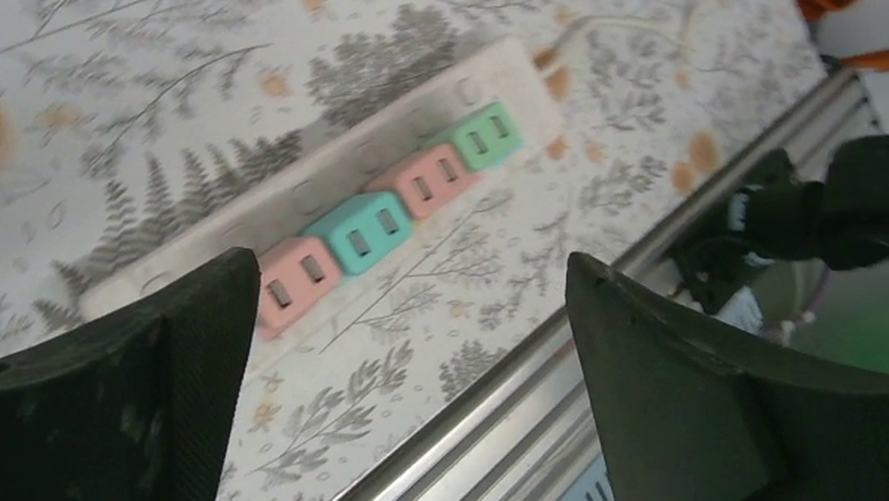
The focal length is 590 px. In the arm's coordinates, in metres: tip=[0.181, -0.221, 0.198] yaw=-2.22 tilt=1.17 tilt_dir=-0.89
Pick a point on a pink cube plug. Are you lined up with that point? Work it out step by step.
Pink cube plug: pixel (429, 178)
Where the gripper would land, going straight down: (284, 287)
Error right in the picture ≈ 0.069 m
Error up in the picture ≈ 0.053 m
Picture right, in the arm's axes = (cos(yaw), sin(yaw)) = (cos(-2.22), sin(-2.22)) = (-0.605, -0.797)
Picture up, in the arm's axes = (-sin(yaw), cos(yaw)) = (0.797, -0.605)
Move = error right × picture right + error up × picture up = 0.069 × (-0.605, -0.797) + 0.053 × (0.797, -0.605) = (0.000, -0.087) m
Target = tip + move = (0.181, -0.221) + (0.000, -0.087) = (0.181, -0.308) m
Distance to move = √(0.000² + (-0.087)²) = 0.087 m
Lined up (within 0.02 m)? 0.087 ≥ 0.02, so no
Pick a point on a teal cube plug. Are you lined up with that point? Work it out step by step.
Teal cube plug: pixel (369, 225)
Where the gripper would land, going straight down: (284, 287)
Error right in the picture ≈ 0.037 m
Error up in the picture ≈ 0.028 m
Picture right, in the arm's axes = (cos(yaw), sin(yaw)) = (cos(-2.22), sin(-2.22)) = (-0.605, -0.797)
Picture up, in the arm's axes = (-sin(yaw), cos(yaw)) = (0.797, -0.605)
Move = error right × picture right + error up × picture up = 0.037 × (-0.605, -0.797) + 0.028 × (0.797, -0.605) = (0.000, -0.046) m
Target = tip + move = (0.181, -0.221) + (0.000, -0.046) = (0.181, -0.267) m
Distance to move = √(0.000² + (-0.046)²) = 0.046 m
Lined up (within 0.02 m)? 0.046 ≥ 0.02, so no
